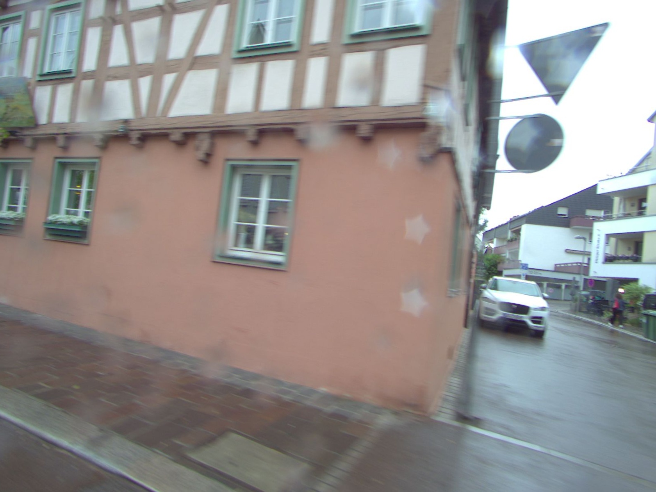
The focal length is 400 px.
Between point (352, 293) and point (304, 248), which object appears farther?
point (304, 248)

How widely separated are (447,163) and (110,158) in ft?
16.1

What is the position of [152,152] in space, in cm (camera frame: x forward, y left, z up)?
(580, 255, 131)

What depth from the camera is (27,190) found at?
6700 millimetres

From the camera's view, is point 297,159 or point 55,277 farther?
point 55,277

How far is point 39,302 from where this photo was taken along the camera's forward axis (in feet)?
21.2

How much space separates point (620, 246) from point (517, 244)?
21.7 meters

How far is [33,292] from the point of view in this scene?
6.51 m

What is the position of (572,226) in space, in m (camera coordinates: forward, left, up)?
(48.41, -28.43, 2.11)

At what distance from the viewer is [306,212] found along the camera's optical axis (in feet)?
15.9

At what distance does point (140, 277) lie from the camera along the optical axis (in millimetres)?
5660

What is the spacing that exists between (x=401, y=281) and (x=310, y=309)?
3.59 feet

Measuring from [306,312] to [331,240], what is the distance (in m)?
0.88

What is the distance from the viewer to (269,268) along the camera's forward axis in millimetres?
4978

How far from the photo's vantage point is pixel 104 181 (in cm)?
610

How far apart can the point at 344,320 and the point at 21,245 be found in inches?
234

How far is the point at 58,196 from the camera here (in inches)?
261

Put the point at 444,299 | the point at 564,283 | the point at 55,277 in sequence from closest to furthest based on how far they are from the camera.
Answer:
the point at 444,299 < the point at 55,277 < the point at 564,283

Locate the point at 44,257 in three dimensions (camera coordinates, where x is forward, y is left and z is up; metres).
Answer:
(6.48, 4.68, -0.18)

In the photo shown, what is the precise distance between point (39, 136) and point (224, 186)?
12.4 ft

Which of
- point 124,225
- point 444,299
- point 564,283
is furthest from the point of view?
point 564,283

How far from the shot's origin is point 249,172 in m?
5.41
